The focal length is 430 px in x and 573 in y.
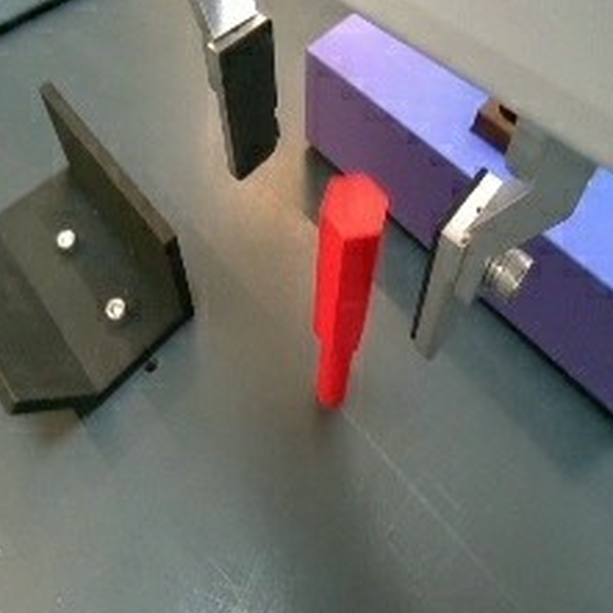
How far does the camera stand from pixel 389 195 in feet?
0.856

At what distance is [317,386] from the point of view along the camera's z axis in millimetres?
214

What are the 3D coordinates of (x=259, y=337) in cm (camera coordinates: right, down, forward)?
(-2.5, 1.2, 23.3)

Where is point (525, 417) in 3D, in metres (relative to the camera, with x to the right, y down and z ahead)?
(0.111, 0.042, 0.216)

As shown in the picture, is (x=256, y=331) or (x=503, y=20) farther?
(x=256, y=331)

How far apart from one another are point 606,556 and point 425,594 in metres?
0.084

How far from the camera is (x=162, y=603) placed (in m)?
0.176

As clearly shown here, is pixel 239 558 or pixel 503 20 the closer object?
pixel 503 20

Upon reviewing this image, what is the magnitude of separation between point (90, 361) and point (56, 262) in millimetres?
57

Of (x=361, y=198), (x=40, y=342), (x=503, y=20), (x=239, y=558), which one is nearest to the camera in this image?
(x=503, y=20)

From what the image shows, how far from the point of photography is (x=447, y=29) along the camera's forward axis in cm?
7.3

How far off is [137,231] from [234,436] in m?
0.091

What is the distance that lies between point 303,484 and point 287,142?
17.8 centimetres

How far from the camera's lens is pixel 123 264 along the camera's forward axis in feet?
0.796

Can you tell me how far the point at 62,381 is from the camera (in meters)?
0.198

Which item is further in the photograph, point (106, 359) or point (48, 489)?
point (106, 359)

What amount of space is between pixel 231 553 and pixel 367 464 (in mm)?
68

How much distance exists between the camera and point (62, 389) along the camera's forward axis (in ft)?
0.636

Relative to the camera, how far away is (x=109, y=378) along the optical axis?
21.2 centimetres

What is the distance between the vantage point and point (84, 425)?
20.8 centimetres

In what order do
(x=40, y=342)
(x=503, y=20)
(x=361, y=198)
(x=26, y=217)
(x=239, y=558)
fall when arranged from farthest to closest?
1. (x=26, y=217)
2. (x=40, y=342)
3. (x=239, y=558)
4. (x=361, y=198)
5. (x=503, y=20)

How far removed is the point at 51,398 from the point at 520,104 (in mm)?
194

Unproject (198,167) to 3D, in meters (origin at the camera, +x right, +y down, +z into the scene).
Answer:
(-0.071, -0.068, 0.287)
